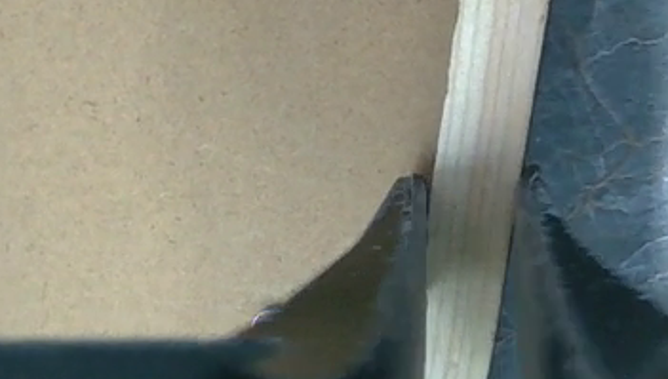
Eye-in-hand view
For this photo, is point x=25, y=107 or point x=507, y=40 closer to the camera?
point x=507, y=40
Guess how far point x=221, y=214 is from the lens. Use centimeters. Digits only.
17.0
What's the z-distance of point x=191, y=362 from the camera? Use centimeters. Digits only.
3.6
